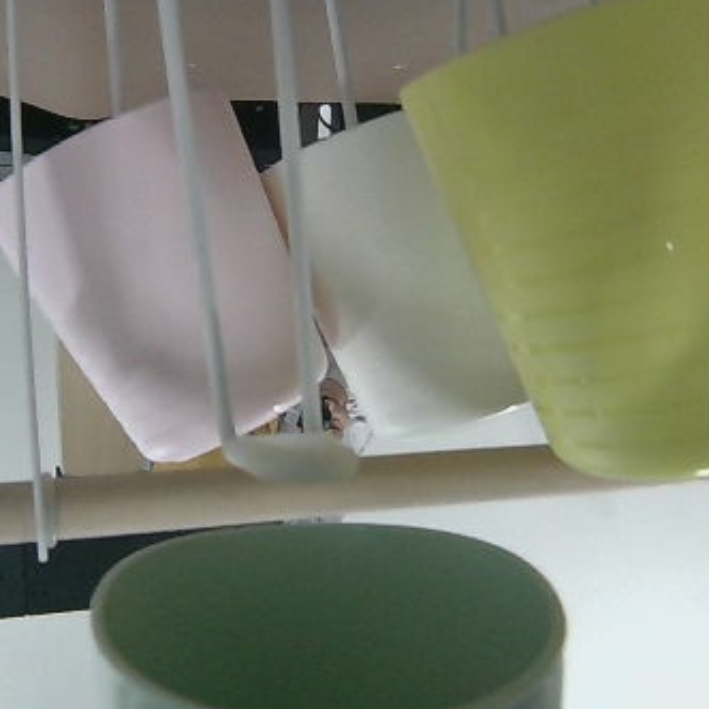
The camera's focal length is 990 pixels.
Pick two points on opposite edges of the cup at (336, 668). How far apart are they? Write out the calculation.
True span ~ 5.8 cm
Edge pixels: (103, 668), (560, 668)
Span in pixels = 560 - 103 = 457 px
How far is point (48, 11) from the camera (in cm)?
40.6
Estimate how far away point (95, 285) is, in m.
0.262
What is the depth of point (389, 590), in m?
0.169
